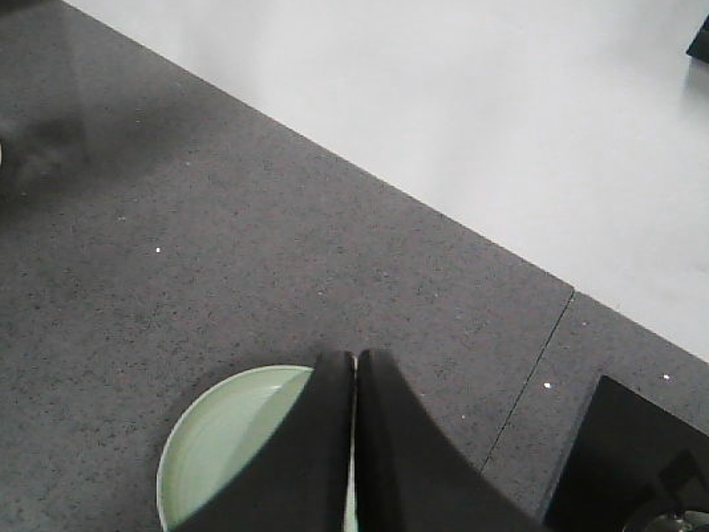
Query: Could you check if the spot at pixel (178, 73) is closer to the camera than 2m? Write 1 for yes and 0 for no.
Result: 1
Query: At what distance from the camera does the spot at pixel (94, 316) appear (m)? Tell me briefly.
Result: The camera is 0.59m from the spot at pixel (94, 316).
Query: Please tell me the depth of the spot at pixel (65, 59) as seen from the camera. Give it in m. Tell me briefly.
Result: The camera is 0.85m from the spot at pixel (65, 59).
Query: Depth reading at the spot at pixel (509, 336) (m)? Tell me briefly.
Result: That's 0.68m.
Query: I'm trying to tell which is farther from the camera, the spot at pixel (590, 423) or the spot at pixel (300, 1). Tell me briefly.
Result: The spot at pixel (300, 1) is further.
